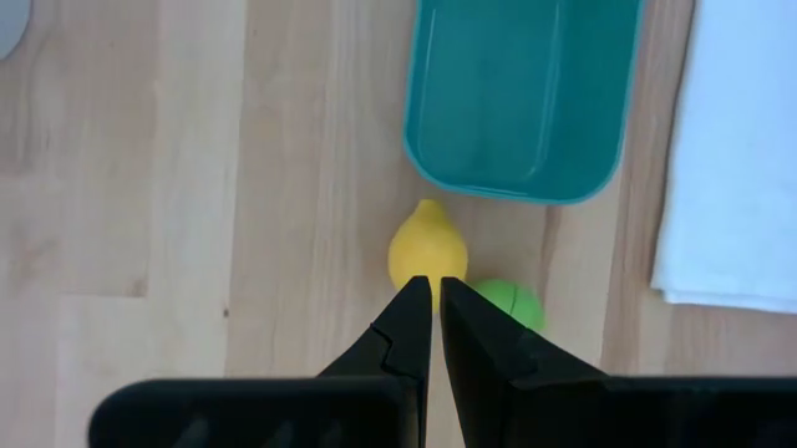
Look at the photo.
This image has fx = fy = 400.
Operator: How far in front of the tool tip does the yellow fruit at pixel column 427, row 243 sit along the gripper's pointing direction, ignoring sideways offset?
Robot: 10 cm
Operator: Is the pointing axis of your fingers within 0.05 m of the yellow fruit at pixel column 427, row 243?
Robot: Yes
